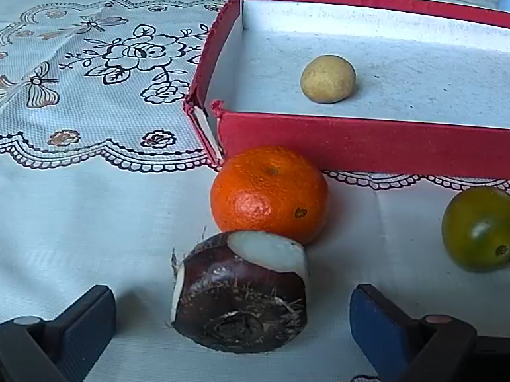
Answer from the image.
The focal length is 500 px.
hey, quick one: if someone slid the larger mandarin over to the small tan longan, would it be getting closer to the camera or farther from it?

farther

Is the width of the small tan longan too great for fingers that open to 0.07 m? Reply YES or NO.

NO

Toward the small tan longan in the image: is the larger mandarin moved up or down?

up

